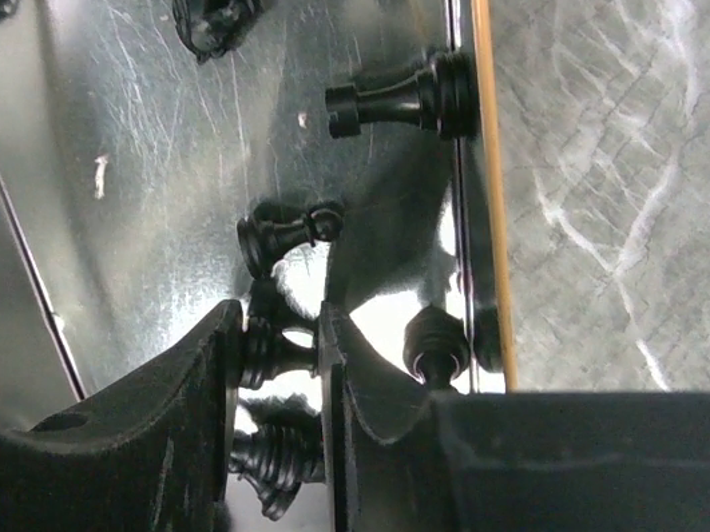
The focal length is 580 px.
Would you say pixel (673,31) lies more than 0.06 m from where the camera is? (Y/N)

Y

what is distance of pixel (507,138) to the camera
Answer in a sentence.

It's about 0.133 m away.

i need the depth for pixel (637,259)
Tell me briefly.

Roughly 0.145 m.

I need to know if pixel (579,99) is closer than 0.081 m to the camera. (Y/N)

N

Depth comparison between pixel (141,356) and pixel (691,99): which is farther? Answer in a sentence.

Pixel (141,356) is the farther one.

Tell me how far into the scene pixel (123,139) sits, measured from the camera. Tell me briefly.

Around 0.135 m.

